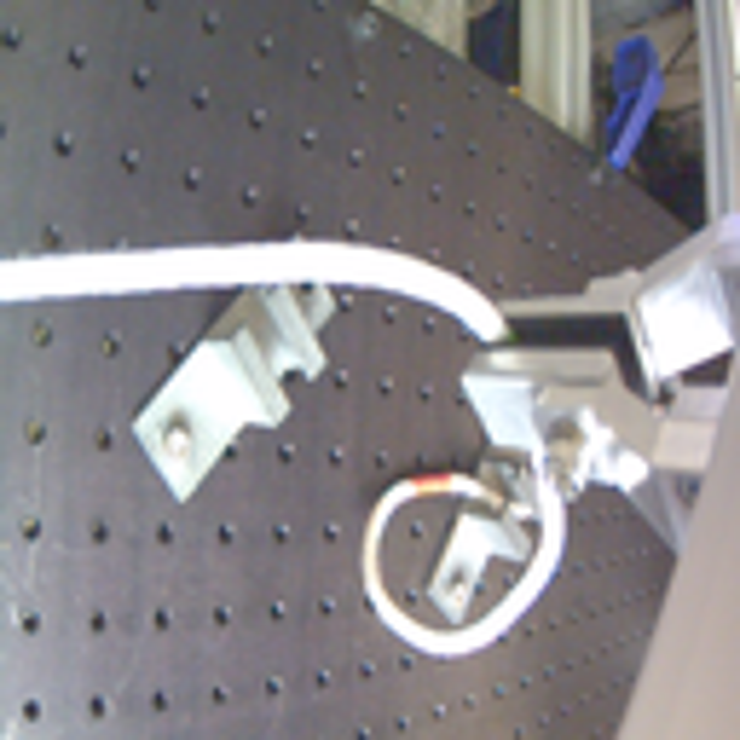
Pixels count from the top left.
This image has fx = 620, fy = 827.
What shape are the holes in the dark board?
Small and round

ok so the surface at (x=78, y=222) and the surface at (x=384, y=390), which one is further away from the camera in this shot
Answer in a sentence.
The surface at (x=384, y=390), it's more distant.

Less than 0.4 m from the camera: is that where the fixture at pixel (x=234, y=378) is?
Yes

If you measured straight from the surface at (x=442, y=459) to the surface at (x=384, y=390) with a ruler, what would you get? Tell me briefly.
About 0.045 m.

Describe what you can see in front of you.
A thick white cable and a smaller looped one lie over a dark board full of holes, with pale metal brackets fixed to the board and a blue object in the background.

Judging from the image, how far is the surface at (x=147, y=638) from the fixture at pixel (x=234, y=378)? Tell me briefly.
0.081 m or so.

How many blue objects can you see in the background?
There is one blue object.

